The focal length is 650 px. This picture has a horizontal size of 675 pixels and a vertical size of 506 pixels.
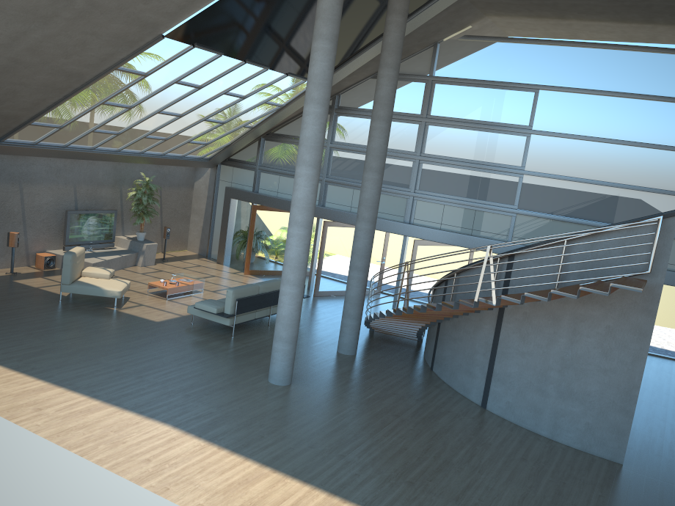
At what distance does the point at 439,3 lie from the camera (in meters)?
12.7

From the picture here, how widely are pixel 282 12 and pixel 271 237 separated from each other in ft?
26.4

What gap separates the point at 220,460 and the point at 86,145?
9.67 m

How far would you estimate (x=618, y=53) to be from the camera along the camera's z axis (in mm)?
13630

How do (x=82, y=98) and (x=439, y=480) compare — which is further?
(x=82, y=98)

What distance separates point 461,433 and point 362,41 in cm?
829

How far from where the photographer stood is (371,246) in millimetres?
12085

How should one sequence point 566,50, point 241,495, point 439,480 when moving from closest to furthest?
point 241,495 < point 439,480 < point 566,50

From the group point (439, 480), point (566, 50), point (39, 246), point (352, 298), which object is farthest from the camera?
point (39, 246)

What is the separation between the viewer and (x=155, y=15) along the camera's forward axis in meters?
10.2

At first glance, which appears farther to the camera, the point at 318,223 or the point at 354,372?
the point at 318,223

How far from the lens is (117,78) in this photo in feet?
38.9

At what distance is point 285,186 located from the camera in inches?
700

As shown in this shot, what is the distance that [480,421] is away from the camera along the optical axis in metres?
10.0

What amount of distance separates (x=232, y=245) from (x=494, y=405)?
10865 mm

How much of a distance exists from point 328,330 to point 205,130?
6142 mm

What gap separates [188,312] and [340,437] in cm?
521

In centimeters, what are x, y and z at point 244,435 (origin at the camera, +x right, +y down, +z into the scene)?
(-120, 236, 837)

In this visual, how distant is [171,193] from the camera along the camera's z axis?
1939 cm

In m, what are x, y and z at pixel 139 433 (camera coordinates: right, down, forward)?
(-2.45, 2.24, 8.02)

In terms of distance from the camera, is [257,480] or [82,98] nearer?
[257,480]

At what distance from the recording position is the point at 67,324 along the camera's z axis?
11.7 metres

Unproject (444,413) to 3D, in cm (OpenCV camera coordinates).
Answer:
(165, 249, 1009)
